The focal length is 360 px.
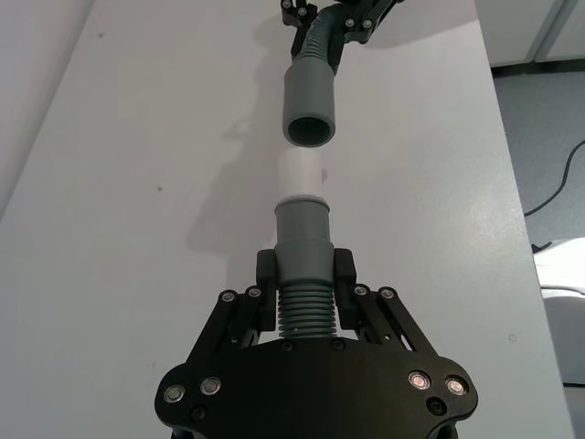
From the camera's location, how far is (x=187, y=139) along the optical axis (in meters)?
0.40

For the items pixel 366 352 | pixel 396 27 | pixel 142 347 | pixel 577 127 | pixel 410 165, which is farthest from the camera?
pixel 577 127

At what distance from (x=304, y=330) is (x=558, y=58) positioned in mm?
1512

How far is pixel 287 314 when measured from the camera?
0.15 m

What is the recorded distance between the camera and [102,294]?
30.8 cm

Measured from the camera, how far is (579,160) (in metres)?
1.13

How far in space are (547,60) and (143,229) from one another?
4.875ft

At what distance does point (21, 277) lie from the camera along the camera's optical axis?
31.6cm

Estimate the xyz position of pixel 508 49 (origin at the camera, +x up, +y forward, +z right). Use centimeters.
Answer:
(57.7, 120.1, 73.2)

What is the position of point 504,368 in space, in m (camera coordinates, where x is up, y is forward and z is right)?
(-0.108, 0.263, 0.157)

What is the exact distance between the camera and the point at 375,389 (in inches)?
3.91

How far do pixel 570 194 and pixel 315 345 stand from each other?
1272 mm

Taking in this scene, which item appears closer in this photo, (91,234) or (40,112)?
(91,234)

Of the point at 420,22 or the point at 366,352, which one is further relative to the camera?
the point at 420,22

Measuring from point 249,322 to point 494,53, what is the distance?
1.43 metres

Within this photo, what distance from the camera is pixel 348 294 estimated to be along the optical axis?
148mm

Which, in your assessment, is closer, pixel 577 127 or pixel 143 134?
pixel 143 134

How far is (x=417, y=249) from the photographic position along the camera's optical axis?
31.5cm

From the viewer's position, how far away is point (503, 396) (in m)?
0.25

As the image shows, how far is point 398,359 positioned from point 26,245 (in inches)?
14.11

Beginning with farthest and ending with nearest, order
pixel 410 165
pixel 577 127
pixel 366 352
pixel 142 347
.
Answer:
pixel 577 127 → pixel 410 165 → pixel 142 347 → pixel 366 352

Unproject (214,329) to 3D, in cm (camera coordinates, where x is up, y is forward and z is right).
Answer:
(-4.0, 13.2, -2.8)

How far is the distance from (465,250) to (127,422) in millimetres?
300
